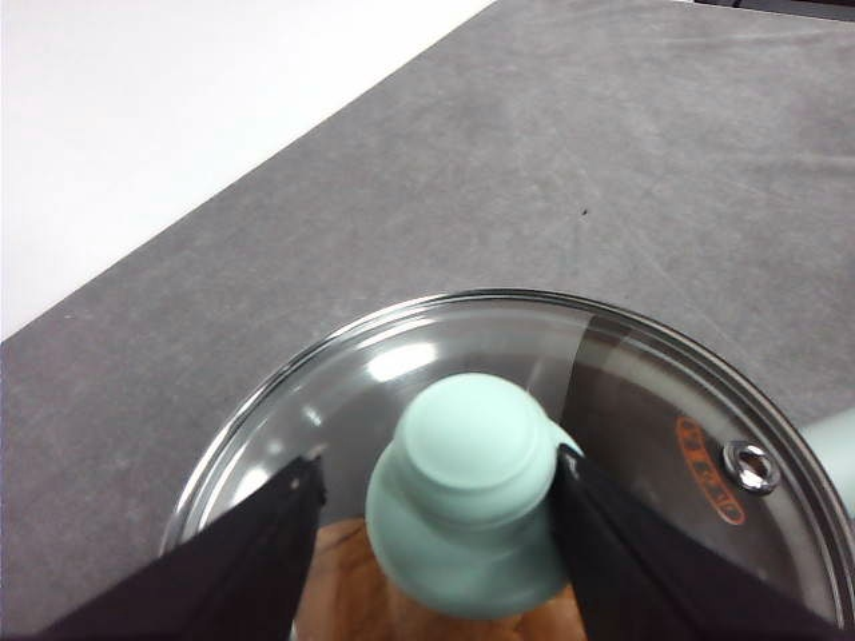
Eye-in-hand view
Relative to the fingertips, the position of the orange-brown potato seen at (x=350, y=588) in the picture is lower.
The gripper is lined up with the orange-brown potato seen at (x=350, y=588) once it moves 2.1 cm to the left and 3.5 cm down.
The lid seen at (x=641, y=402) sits 7.4 cm from the gripper's fingertips.
